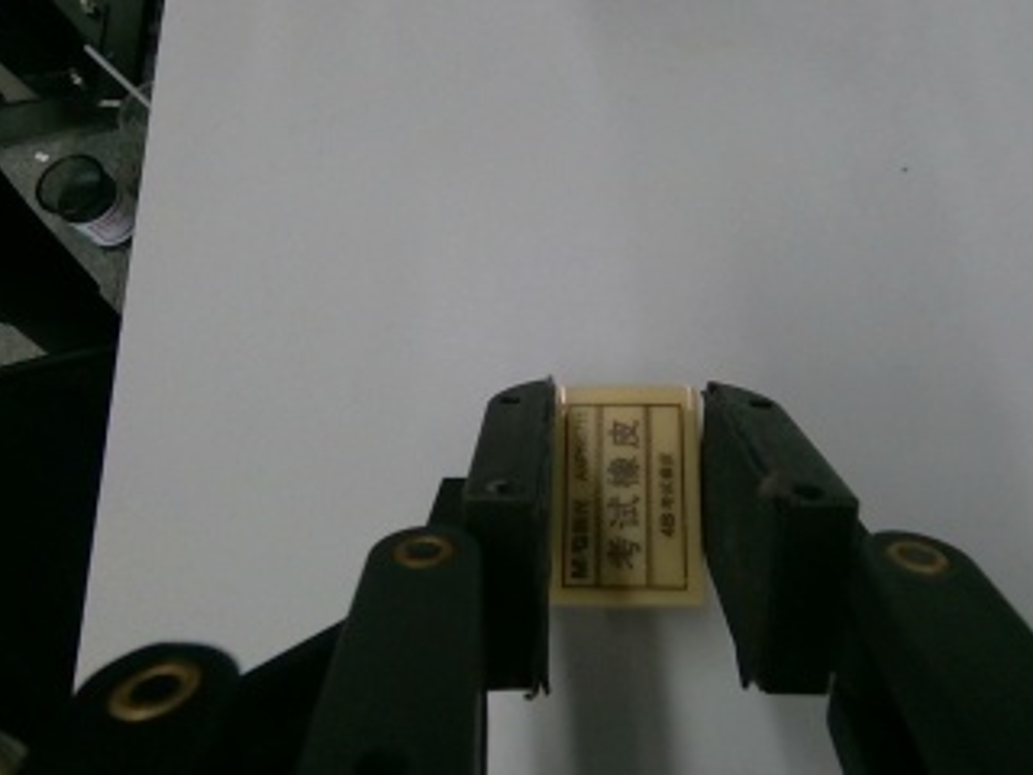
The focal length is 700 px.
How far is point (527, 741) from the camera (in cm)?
11.2
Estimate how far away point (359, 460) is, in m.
0.131
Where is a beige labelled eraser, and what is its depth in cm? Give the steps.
Position in the image: (627, 440)
Endpoints: (627, 389), (627, 605)
Apparent span = 605 − 389 = 216 px
True span ≈ 2.6 cm
Distance = focal length × true span / apparent span = 700 × 2.6 / 216 = 8.4 cm
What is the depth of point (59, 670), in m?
0.219
